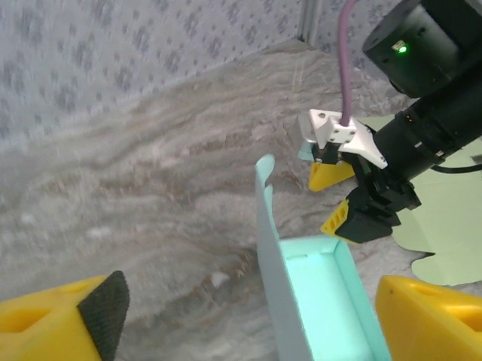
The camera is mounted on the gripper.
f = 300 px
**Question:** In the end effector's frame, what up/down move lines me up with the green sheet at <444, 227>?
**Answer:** 15.6 centimeters down

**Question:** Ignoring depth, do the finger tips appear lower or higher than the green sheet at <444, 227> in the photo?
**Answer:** lower

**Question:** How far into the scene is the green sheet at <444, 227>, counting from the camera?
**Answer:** about 39.7 centimeters

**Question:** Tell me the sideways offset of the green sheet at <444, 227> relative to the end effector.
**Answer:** 26.7 centimeters to the right

